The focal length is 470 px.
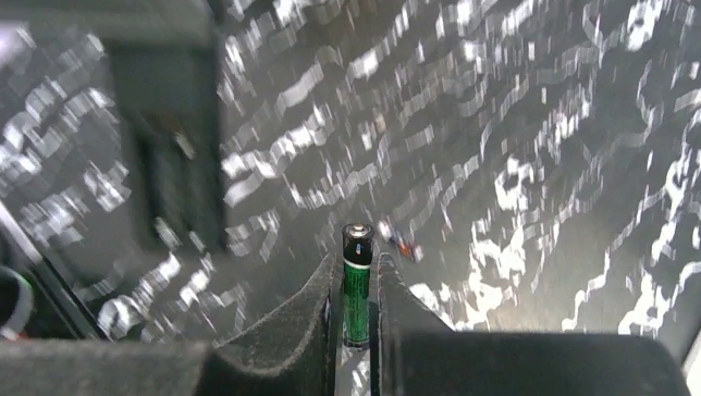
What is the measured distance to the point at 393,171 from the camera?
41.7 cm

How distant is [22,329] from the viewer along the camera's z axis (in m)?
0.441

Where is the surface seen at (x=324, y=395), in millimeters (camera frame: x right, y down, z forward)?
(-4, 34, 82)

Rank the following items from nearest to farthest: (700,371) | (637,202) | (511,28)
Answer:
(700,371) → (637,202) → (511,28)

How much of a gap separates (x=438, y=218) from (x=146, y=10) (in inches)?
11.33

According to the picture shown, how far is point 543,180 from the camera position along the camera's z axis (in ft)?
1.251

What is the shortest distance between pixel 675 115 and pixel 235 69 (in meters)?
0.414

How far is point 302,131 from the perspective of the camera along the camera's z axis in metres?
0.455

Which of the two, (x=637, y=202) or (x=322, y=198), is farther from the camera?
(x=322, y=198)

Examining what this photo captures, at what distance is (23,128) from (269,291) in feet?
1.177

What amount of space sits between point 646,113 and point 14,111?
65.2 cm

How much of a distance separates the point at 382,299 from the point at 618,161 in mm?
347

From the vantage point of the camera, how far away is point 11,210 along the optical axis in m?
0.507

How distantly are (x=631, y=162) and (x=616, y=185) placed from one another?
0.079 feet

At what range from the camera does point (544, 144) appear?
392mm

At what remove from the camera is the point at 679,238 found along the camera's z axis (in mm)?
339

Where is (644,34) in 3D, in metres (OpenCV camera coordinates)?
(0.264, -0.147, 0.406)

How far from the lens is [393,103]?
0.442 meters

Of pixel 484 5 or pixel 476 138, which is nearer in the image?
pixel 476 138

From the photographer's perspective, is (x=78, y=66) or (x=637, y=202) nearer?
(x=637, y=202)

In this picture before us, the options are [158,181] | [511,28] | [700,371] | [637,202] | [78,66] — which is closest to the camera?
[158,181]

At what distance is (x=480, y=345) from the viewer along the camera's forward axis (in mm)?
34

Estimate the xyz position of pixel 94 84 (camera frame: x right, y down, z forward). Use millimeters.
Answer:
(-283, -126, 543)
